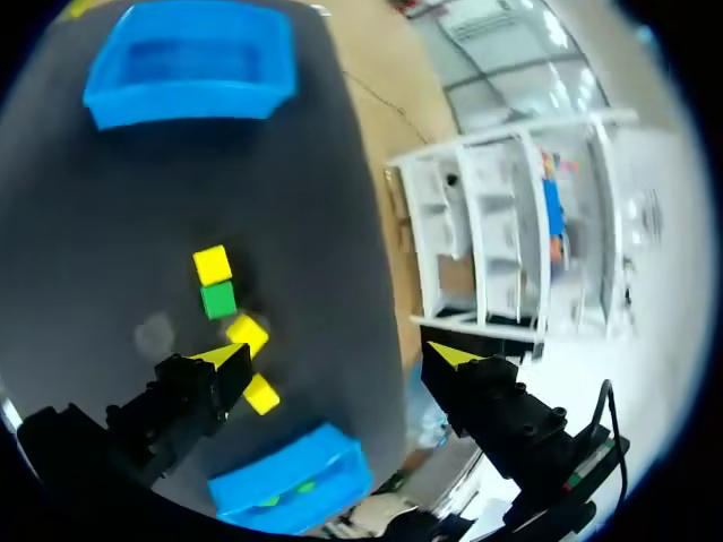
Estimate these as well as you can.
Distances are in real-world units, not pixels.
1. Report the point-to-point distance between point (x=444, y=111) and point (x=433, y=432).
Approximately 2.9 meters
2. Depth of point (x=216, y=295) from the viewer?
Approximately 0.2 meters
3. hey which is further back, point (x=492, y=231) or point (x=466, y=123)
Point (x=466, y=123)
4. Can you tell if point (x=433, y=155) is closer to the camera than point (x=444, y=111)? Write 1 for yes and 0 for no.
1
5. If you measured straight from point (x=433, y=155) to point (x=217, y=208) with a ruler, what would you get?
Approximately 1.4 meters
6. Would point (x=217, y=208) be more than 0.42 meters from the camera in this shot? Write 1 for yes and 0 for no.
0
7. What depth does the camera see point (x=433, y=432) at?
Approximately 1.3 meters
